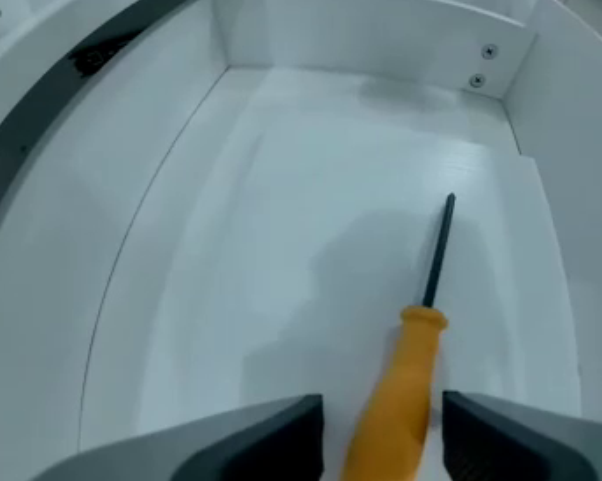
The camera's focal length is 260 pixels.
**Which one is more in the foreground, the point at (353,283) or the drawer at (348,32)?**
The point at (353,283).

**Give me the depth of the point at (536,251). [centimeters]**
It's 12.2 cm away.

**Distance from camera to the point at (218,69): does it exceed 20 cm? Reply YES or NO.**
YES

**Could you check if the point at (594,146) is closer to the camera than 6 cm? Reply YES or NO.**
NO

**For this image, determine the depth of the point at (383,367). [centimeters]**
Somewhere near 11.0 cm.

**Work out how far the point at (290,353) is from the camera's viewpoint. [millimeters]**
120 mm.

